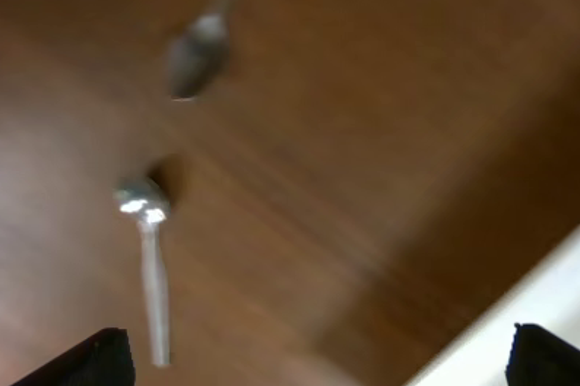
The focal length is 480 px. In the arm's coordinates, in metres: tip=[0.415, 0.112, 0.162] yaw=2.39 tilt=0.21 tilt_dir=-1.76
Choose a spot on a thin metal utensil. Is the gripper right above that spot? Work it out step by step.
Thin metal utensil: at (142, 202)
Spot straight below the gripper: (359, 160)
Gap right in the image: about -0.122 m
Gap up in the image: about -0.026 m
Image right, in the arm's axes = (cos(yaw), sin(yaw)) = (cos(2.39), sin(2.39)) = (-0.731, 0.683)
Image up, in the arm's axes = (-sin(yaw), cos(yaw)) = (-0.683, -0.731)
Move = gap right * image right + gap up * image up = -0.122 * (-0.731, 0.683) + (-0.026) * (-0.683, -0.731) = (0.107, -0.064) m
Goal = tip + move = (0.415, 0.112) + (0.107, -0.064) = (0.522, 0.048) m
Distance to move = sqrt(0.107^2 + (-0.064)^2) = 0.125 m
Lined up (within 0.02 m)? 0.125 >= 0.02, so no
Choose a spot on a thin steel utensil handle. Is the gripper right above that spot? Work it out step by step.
Thin steel utensil handle: at (152, 262)
Spot straight below the gripper: (359, 160)
Gap right in the image: about -0.125 m
Gap up in the image: about -0.069 m
Image right, in the arm's axes = (cos(yaw), sin(yaw)) = (cos(2.39), sin(2.39)) = (-0.731, 0.683)
Image up, in the arm's axes = (-sin(yaw), cos(yaw)) = (-0.683, -0.731)
Move = gap right * image right + gap up * image up = -0.125 * (-0.731, 0.683) + (-0.069) * (-0.683, -0.731) = (0.139, -0.035) m
Goal = tip + move = (0.415, 0.112) + (0.139, -0.035) = (0.554, 0.077) m
Distance to move = sqrt(0.139^2 + (-0.035)^2) = 0.143 m
Lined up (within 0.02 m)? 0.143 >= 0.02, so no
